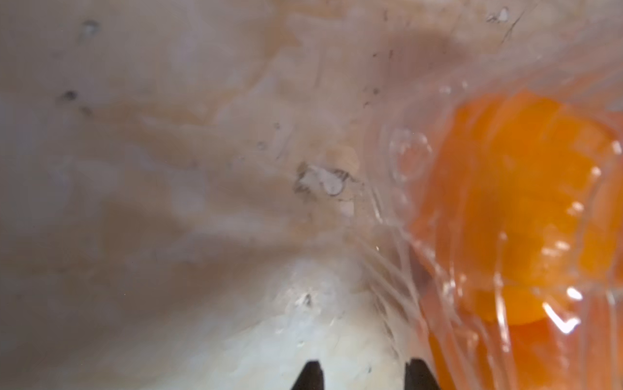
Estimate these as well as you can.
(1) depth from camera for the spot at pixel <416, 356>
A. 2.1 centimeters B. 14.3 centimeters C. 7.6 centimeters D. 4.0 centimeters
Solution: B
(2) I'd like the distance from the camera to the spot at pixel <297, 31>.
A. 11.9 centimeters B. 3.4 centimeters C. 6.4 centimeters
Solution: A
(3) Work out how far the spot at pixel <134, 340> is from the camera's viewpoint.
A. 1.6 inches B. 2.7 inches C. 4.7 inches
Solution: C
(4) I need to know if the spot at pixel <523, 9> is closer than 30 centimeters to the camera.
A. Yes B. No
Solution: A
